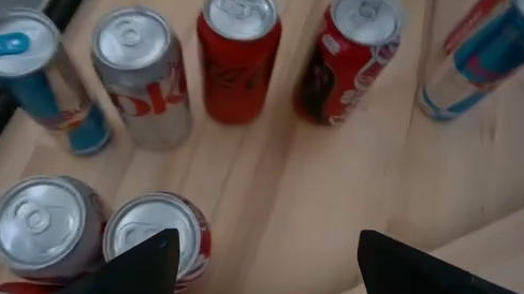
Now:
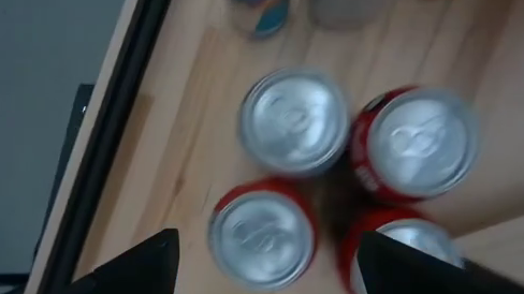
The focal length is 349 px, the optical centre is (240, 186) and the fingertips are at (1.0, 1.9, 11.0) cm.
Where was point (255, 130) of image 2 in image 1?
out of view
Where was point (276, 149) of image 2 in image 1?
[16, 250]
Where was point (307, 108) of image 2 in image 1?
[50, 210]
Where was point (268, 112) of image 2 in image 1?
[13, 216]
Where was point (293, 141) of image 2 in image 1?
[34, 241]
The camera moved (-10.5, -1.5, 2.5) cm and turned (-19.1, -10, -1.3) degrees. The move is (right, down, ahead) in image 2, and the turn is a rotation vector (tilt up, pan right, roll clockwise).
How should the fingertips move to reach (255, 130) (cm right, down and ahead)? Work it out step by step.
Same point in image 1: out of view, so can't triangulate
Estimated depth: about 18.2 cm
Right of the camera = (x - centre x) * depth / focal length = (255 - 240) * 18.2 / 349 = 0.8 cm
Down from the camera = (y - centre y) * depth / focal length = (130 - 186) * 18.2 / 349 = -2.9 cm
From the fingertips = (right, down, depth) - fingertips = (0.8, -2.9, 18.2) - (1.0, 1.9, 11.0) = (-0.2, -4.8, 7.2) cm
Between the fingers? no
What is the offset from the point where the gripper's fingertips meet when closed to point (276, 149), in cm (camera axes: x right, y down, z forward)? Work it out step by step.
Same point in image 1: (16, 250)
Lens distortion: small
Without the rotation = (16, 250) rotated by (19.1, 10, 1.3) degrees = (95, 128)
Parallax in x = 95 - 276 = -181 px
Pixels from centre = 95 - 240 = -145 px
Depth = (focal length * move right - pixels from centre * move ahead) / parallax = (349 * (-10.5) - (-145) * 2.5) / (-181) = (-3664.5 - (-362.5)) / (-181) = -3302 / (-181) = 18.2 cm
Right of the camera = (x - centre x) * depth / focal length = (276 - 240) * 18.2 / 349 = 1.9 cm
Down from the camera = (y - centre y) * depth / focal length = (149 - 186) * 18.2 / 349 = -1.9 cm
From the fingertips = (right, down, depth) - fingertips = (1.9, -1.9, 18.2) - (1.0, 1.9, 11.0) = (0.9, -3.8, 7.2) cm
Between the fingers? no
